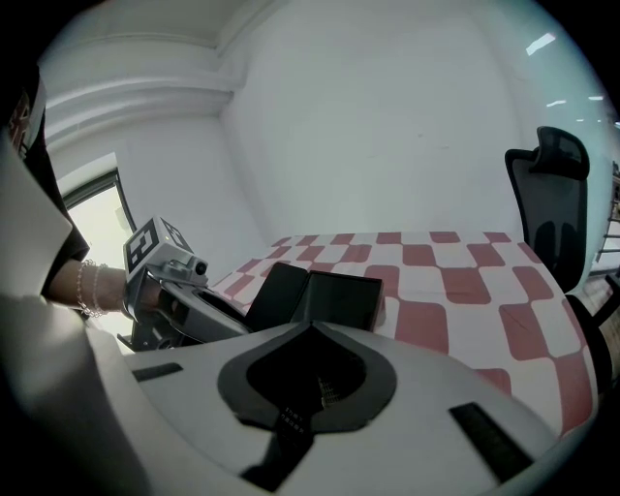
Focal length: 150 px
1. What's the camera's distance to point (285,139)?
92.1 cm
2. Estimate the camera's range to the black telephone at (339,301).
11.6 cm
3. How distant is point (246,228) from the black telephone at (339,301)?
154.7 cm
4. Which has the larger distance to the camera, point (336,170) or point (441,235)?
point (336,170)
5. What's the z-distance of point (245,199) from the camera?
143.4 cm
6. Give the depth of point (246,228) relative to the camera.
146.1 cm
